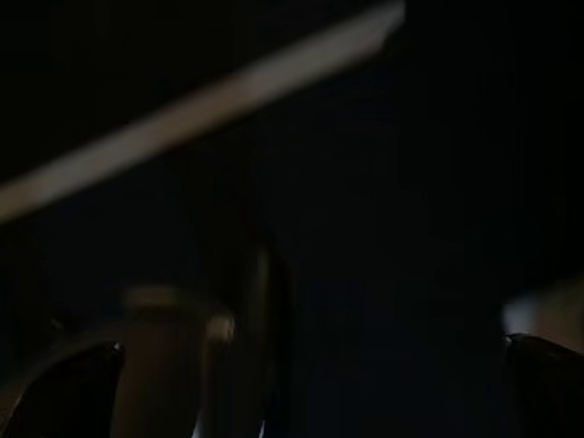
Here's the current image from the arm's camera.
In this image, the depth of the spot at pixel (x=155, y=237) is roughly 647 millimetres.
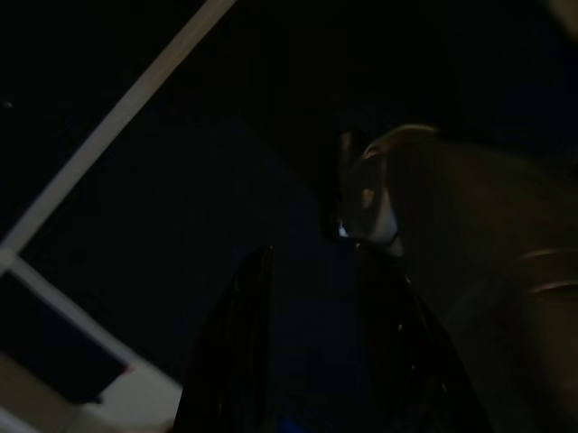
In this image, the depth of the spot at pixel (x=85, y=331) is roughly 721 millimetres.
